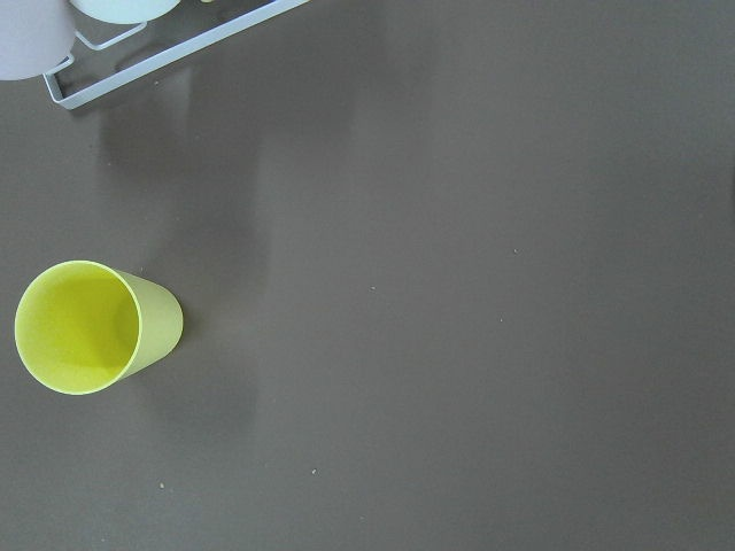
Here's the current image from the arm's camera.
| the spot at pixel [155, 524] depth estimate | 377 millimeters |
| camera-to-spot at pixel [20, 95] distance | 398 millimeters |
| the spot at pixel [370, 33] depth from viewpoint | 383 millimeters |
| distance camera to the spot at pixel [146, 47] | 393 millimeters |
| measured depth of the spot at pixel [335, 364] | 374 millimeters |
